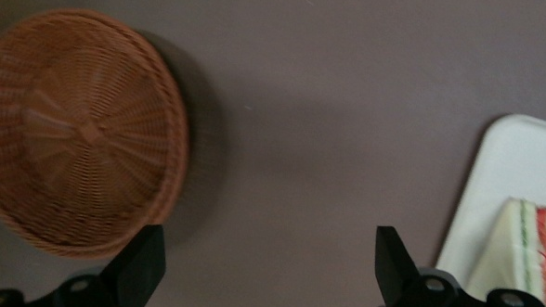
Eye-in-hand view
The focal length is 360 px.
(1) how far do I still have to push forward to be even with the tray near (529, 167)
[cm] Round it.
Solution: About 21 cm.
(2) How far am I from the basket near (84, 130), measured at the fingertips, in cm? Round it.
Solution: I estimate 39 cm.
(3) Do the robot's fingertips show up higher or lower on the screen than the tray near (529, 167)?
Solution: In the photo, the robot's fingertips appear lower than the tray near (529, 167).
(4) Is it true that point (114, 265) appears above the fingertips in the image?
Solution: No.
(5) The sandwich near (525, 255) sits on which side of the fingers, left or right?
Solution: Right!
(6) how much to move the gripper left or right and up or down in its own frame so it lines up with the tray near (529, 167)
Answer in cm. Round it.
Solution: To center the tray near (529, 167) on the tool axis, the gripper moves 26 cm to the right and 4 cm down.
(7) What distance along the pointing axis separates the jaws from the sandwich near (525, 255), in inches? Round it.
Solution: Looks like 7 in.
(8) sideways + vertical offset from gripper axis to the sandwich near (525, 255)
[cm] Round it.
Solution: Go 25 cm to the right and 13 cm down.
